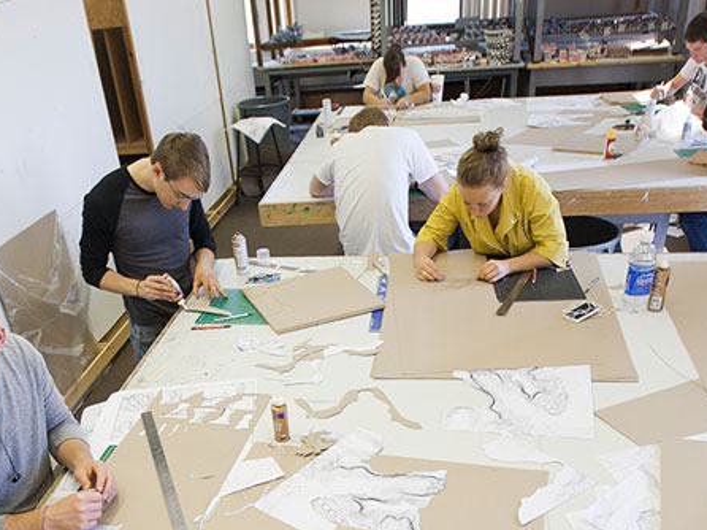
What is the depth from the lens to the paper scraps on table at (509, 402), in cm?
142.5
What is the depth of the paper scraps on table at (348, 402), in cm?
147.6
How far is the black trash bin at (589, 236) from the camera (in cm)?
279.5
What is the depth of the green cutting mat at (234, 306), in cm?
199.3
